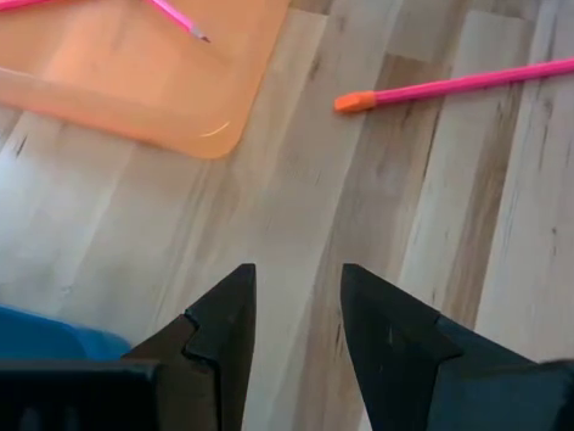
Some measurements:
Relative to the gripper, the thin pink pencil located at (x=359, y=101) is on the right.
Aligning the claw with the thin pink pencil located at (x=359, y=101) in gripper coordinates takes 4.5 cm to the right and 3.8 cm up.
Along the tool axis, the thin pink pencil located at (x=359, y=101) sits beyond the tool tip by 15.6 cm.
